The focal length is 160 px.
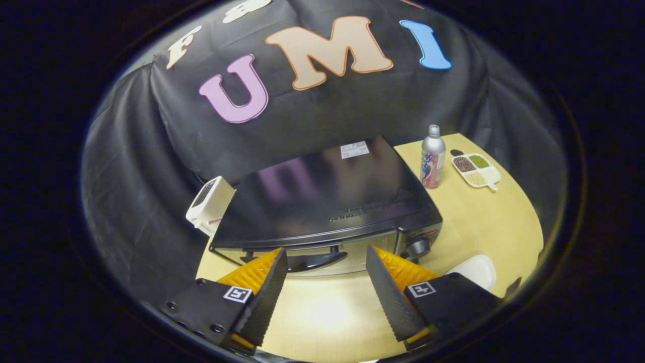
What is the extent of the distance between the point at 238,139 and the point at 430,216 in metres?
0.75

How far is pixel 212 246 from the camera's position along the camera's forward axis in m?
0.20

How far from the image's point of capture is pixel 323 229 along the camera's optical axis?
0.592ft

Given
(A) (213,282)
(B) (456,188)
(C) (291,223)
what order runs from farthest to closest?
1. (B) (456,188)
2. (C) (291,223)
3. (A) (213,282)

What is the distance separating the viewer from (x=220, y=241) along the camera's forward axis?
207 mm

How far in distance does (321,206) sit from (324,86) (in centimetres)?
51.9

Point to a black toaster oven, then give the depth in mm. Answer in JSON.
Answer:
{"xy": [327, 197], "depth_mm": 218}

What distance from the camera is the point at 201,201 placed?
1.399ft

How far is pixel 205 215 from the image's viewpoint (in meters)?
0.39

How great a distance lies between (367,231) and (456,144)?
0.69m

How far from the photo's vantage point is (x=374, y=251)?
12.1 cm

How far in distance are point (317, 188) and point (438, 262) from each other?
0.31m

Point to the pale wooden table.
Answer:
[478, 232]

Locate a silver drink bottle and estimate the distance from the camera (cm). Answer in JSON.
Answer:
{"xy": [433, 158], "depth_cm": 35.0}

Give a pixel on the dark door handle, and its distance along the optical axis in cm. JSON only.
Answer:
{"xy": [315, 261], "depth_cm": 18.4}

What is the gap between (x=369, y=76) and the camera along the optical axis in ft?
1.46

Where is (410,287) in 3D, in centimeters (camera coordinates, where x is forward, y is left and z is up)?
(6.3, -4.4, -5.9)

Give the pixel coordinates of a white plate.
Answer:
[476,269]

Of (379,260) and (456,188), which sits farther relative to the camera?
(456,188)

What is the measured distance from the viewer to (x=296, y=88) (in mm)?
486

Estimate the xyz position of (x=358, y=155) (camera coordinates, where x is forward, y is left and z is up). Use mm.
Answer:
(276, -55, 64)

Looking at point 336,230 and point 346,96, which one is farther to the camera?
point 346,96
